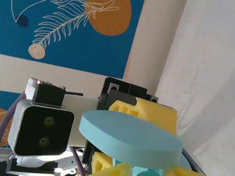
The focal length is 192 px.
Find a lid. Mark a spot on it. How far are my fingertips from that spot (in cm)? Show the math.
Where the fingertips would meet: pixel (148, 171), depth ≈ 9.4 cm
Lid: pixel (129, 138), depth ≈ 7.6 cm
Forward = object depth − fingertip depth = 7.6 − 9.4 = -1.8 cm
Right of the fingertips ≈ -0.8 cm
Down from the fingertips ≈ -2.0 cm
Total distance = √(forward² + right² + down²) = √((-1.8)² + (-0.8)² + (-2.0)²) = 2.8 cm
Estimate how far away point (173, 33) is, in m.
0.747
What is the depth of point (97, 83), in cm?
73.1
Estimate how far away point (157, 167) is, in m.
0.074
